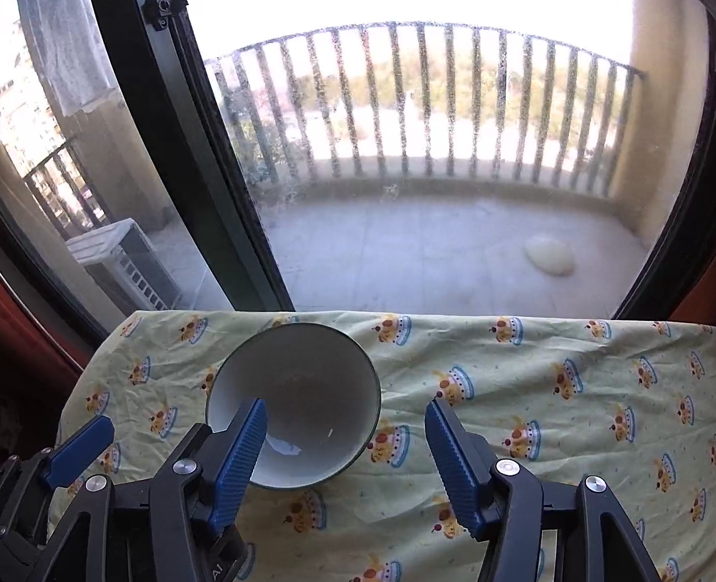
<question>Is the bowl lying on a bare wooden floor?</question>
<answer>No, the bowl is on a patterned cloth.</answer>
<question>Which sits further from the lens, the railing located at [425, 98] or the spot at pixel [258, 541]?</question>
<answer>the railing located at [425, 98]</answer>
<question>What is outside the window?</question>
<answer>A balcony with a railing</answer>
<question>Tell me how far it is between the railing located at [425, 98] and the spot at pixel [301, 416].</question>
<answer>about 0.399 meters</answer>
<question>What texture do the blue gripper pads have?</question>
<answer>The blue pads have a ridged texture.</answer>
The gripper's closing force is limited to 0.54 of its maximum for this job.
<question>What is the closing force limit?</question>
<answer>The closing force is limited to 0.54 of the maximum.</answer>
